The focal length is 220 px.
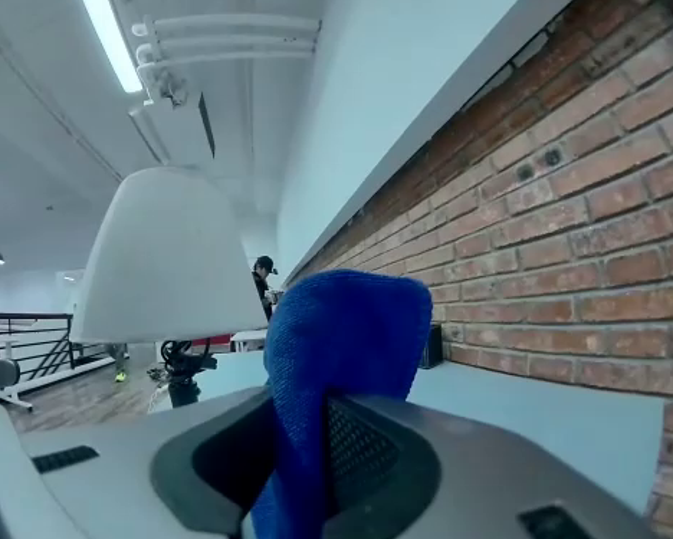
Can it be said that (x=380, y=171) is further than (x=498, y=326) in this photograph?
Yes

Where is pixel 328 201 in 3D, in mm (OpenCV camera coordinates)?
(-41, -399, 1264)

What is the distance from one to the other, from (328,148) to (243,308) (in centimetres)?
125.3

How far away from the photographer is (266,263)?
7.757 ft

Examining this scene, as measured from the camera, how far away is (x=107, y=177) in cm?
237.9

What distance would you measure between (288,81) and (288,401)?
2538mm

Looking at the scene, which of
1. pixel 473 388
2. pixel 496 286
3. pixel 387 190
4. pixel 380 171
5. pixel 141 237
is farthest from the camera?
pixel 387 190

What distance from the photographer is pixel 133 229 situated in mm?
136

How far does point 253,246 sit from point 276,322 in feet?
16.388

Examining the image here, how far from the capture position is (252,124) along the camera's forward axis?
222.2 cm

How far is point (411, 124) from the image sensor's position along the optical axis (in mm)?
559

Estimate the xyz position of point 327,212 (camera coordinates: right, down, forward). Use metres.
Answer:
(-0.052, -0.349, 1.304)

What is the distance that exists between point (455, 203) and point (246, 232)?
4781mm

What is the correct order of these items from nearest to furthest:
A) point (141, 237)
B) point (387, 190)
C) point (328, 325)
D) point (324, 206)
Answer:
point (328, 325)
point (141, 237)
point (387, 190)
point (324, 206)

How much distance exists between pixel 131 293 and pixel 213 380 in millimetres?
607

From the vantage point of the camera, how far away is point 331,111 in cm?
109.8

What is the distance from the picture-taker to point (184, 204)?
16.9cm

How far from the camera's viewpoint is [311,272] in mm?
2349

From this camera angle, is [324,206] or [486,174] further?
[324,206]

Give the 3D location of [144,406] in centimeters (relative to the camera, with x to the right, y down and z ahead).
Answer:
(-203.8, 149.3, 154.1)

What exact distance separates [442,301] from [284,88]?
2371 mm

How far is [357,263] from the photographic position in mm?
1272
